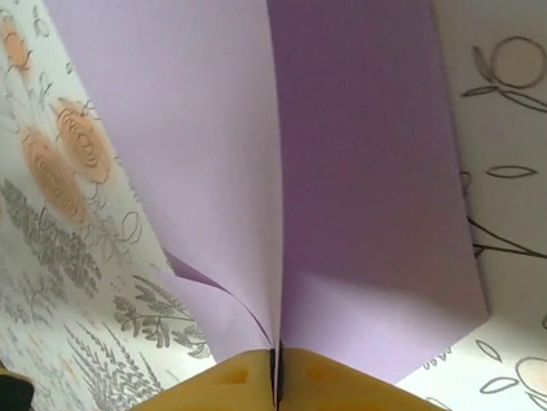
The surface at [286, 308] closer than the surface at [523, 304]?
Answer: Nope
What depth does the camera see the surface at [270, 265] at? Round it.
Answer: 12 centimeters
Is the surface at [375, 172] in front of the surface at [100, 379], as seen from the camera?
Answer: Yep
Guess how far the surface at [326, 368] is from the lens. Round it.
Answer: 8 centimeters
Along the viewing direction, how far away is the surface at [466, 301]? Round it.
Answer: 9 centimeters
